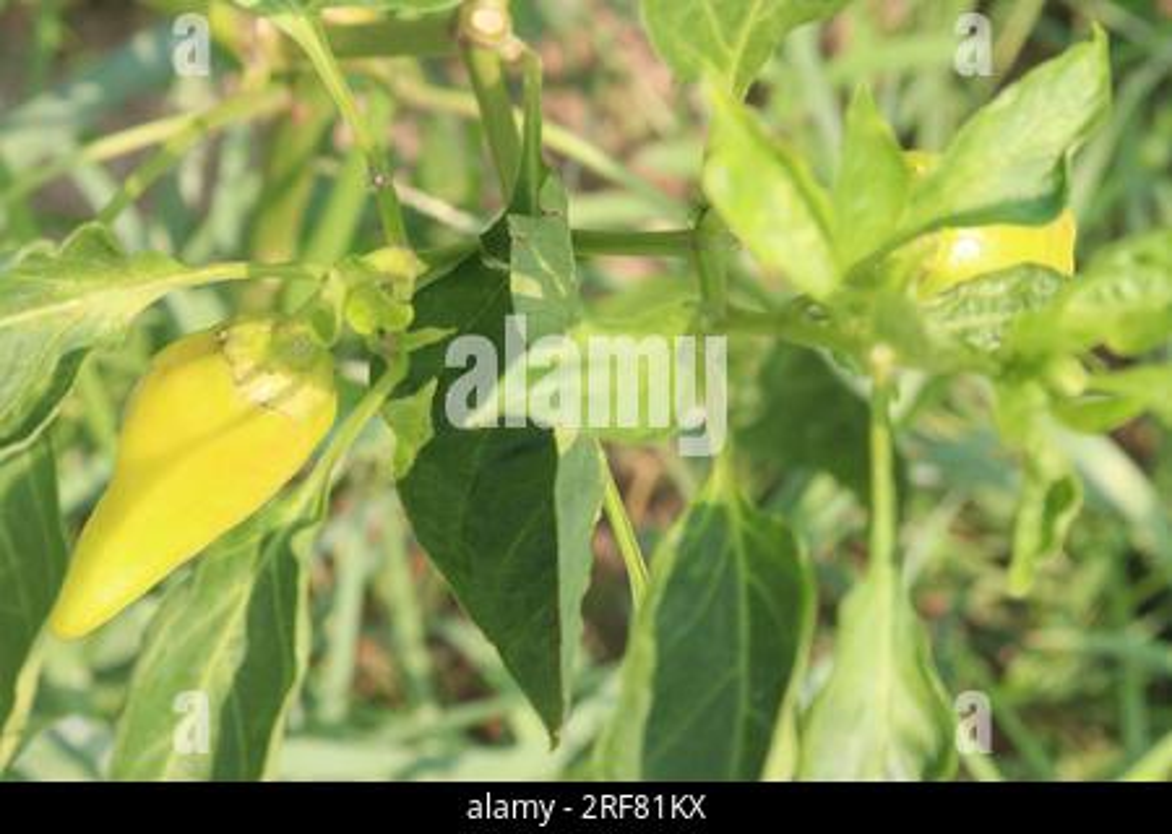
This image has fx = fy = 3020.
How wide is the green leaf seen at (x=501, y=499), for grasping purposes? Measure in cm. 4.1 centimetres, roughly.
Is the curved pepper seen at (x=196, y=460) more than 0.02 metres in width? Yep.
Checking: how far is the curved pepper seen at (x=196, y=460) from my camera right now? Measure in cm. It's 64.9 centimetres away.
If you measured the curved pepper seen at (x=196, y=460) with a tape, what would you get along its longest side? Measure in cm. That's around 8.5 centimetres.
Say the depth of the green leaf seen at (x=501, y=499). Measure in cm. Close to 65.8 centimetres.
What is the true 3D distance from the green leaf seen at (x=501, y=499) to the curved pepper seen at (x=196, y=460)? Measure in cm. Best guess: 6.7 centimetres.
